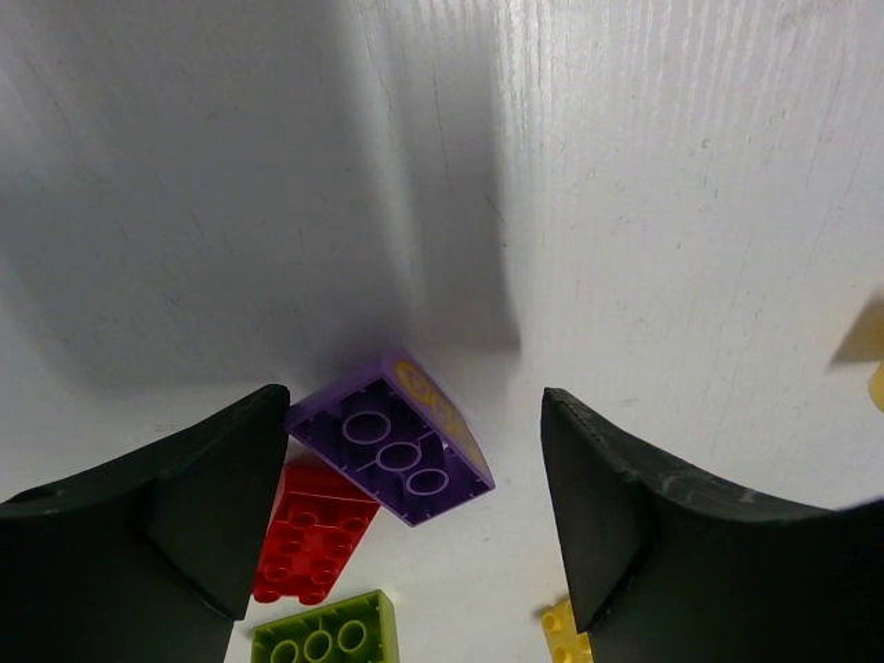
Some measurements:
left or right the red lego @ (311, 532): left
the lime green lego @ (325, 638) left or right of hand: left
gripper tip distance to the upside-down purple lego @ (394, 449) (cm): 1.9
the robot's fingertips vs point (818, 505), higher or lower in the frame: higher
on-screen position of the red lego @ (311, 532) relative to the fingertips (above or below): below
